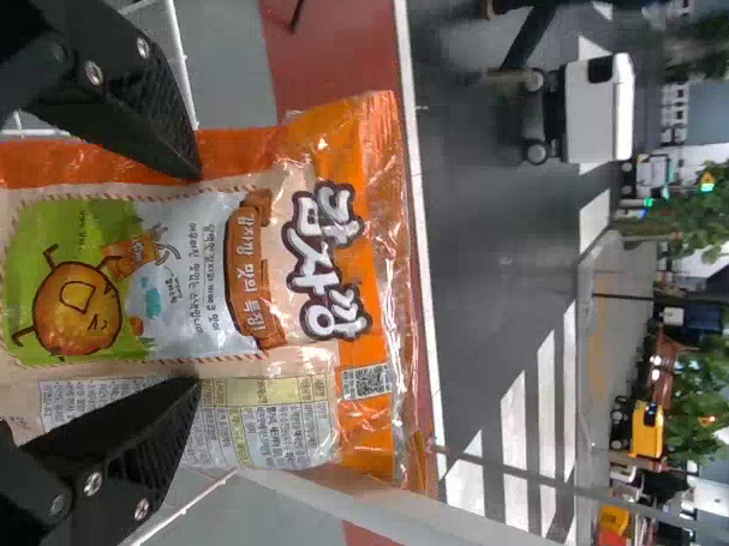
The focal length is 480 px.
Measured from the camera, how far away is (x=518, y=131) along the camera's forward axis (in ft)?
11.218

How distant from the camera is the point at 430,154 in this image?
2.513m

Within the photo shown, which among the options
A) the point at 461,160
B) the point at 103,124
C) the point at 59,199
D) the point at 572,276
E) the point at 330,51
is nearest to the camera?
the point at 103,124

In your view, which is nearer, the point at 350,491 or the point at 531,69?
the point at 350,491

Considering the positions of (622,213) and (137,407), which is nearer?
(137,407)

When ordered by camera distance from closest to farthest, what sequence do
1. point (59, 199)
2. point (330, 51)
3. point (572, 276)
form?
point (59, 199) < point (330, 51) < point (572, 276)

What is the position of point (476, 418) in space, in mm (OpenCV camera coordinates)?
(762, 995, 3199)

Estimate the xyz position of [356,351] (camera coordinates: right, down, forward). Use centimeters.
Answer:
(-0.3, 2.9, 17.4)

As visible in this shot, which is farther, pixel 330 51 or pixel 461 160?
pixel 461 160

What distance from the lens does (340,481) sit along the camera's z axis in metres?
0.218

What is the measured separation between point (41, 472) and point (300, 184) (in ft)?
0.360

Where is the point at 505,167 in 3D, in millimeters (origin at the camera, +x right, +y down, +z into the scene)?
(982, -741, 3281)

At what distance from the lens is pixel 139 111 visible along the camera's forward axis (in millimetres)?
127

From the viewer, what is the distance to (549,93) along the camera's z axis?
134.56 inches

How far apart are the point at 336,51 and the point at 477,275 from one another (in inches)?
67.00

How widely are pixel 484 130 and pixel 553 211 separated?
1.562 metres

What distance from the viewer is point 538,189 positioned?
3.845 meters

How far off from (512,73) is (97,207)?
3.551 m

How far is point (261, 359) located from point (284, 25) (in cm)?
177.3

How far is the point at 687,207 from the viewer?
5952mm

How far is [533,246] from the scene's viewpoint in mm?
3868

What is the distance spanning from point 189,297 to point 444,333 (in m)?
2.684

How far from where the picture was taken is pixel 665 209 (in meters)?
6.020
